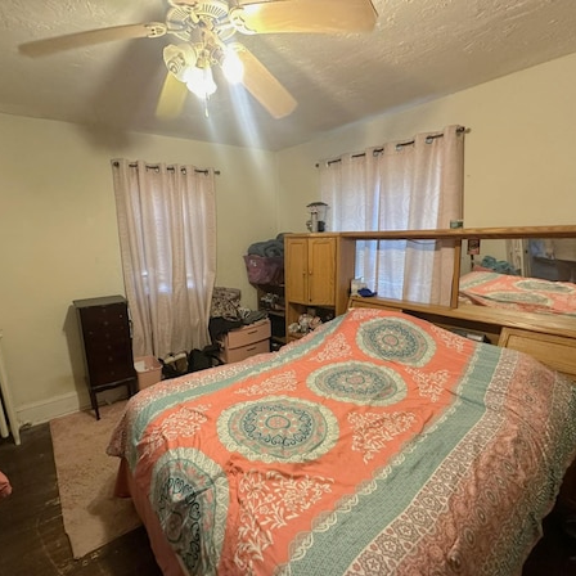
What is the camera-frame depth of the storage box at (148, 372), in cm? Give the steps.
Edges: (145, 356), (145, 388)
Real span parallel to the image plane ≈ 30.0 cm
Apparent span = 388 - 356 = 32 px
Focal length ≈ 330 px
Depth = focal length · real span / apparent span = 330 · 30.0 / 32 = 309.4 cm
